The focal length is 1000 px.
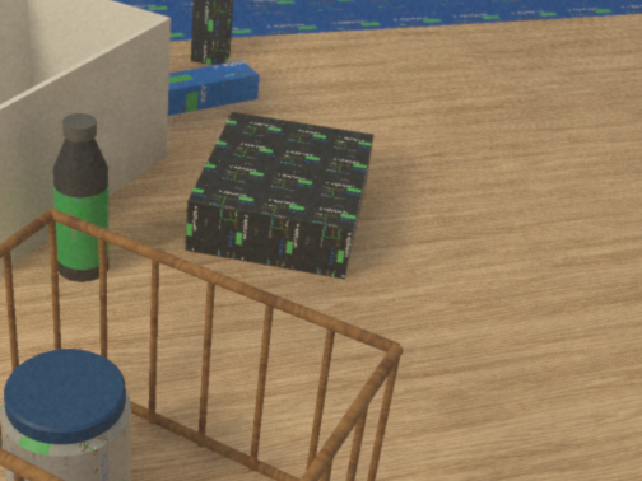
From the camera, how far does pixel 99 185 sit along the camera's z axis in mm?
896

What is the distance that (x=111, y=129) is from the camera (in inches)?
40.63

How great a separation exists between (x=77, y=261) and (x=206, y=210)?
0.135 m

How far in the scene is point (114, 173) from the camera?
1067mm

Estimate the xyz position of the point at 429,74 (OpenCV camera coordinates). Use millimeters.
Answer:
(152, -233, 1419)

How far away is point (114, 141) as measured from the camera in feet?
3.428

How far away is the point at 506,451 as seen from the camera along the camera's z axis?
82.9 centimetres

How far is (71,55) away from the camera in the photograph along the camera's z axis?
114.4 centimetres

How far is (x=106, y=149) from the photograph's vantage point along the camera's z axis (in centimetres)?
103.6

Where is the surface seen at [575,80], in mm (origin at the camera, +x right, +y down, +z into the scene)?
(357, -226, 1450)

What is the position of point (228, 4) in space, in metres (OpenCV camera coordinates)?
(-0.123, -0.316, 1.331)

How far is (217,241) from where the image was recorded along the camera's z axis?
99.3 cm

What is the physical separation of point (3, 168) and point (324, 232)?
0.306m

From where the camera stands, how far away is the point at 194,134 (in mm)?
1207
